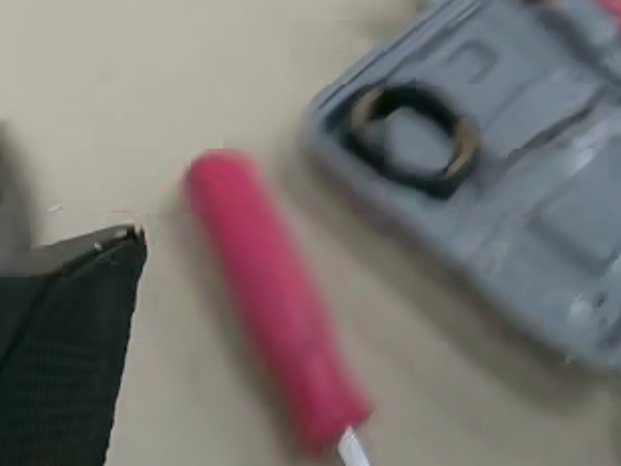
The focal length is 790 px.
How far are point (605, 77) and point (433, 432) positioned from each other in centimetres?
14.4

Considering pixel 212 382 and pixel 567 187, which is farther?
pixel 567 187

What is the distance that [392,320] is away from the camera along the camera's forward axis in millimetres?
216

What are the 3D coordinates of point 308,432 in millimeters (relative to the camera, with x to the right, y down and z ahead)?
(0, 46, 187)

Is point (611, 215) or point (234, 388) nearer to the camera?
point (234, 388)

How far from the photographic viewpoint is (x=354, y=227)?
0.751ft

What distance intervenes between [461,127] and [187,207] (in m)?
0.09

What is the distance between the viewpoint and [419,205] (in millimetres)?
226

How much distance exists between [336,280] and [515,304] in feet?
0.16

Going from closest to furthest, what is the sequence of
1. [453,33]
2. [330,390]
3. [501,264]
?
[330,390], [501,264], [453,33]

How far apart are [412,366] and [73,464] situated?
0.459 feet

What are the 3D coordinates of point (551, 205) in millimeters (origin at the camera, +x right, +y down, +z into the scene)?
(73, -8, 238)

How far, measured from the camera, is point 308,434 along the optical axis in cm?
18.7

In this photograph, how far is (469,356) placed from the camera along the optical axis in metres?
0.21

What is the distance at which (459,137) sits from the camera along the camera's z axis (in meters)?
0.24

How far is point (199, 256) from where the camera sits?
0.22 m

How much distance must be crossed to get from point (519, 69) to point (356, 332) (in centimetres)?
11.4

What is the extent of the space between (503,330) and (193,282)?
0.280 ft

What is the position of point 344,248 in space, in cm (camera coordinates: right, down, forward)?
(1.0, 0.4, 22.5)

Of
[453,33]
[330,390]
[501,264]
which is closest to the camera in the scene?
[330,390]

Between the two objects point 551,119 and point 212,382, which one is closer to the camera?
point 212,382

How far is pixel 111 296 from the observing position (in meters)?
0.09

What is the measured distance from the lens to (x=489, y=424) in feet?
0.67
